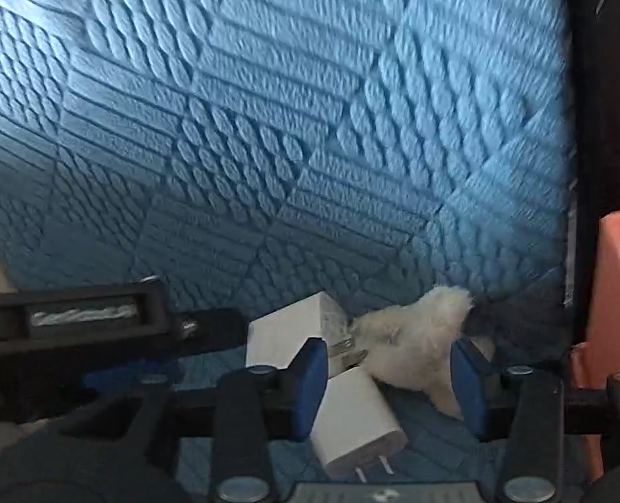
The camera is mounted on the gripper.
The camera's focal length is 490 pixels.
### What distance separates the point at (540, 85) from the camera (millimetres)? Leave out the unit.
137

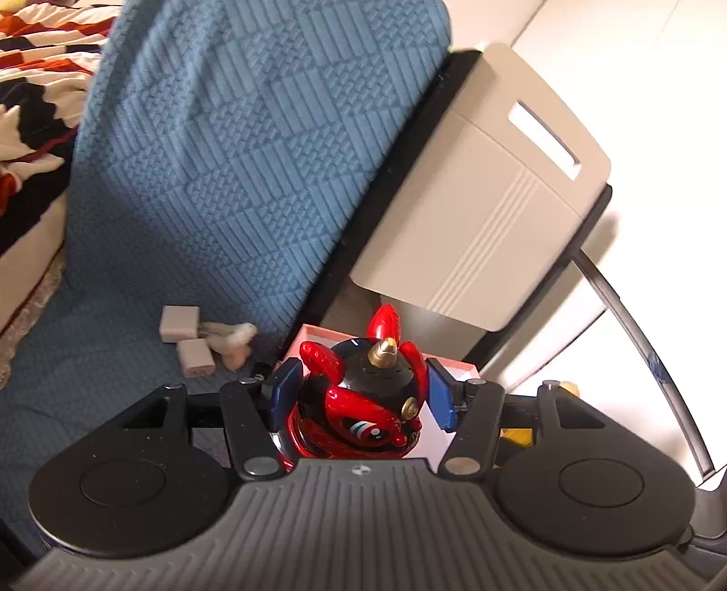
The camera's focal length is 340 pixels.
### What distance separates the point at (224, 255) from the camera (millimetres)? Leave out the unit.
409

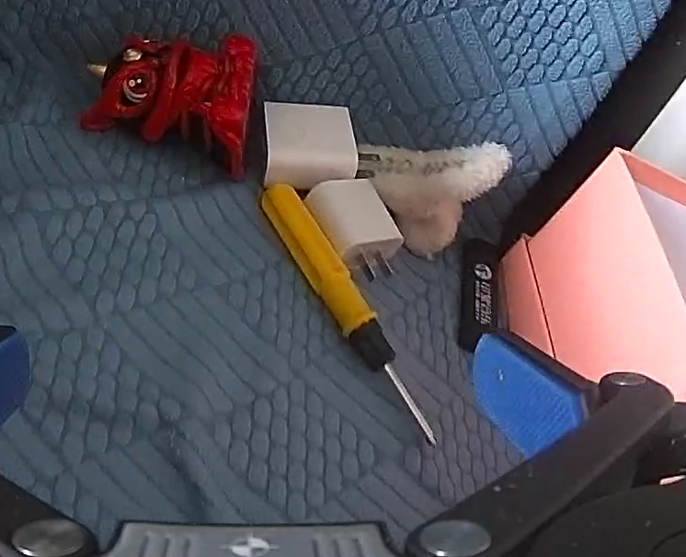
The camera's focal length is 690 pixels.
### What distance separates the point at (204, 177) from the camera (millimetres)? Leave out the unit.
383

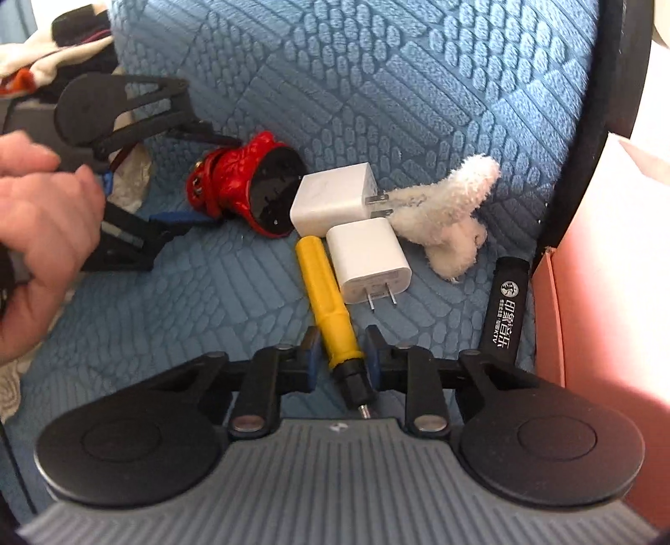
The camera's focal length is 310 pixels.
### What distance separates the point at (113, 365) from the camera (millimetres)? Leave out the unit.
185

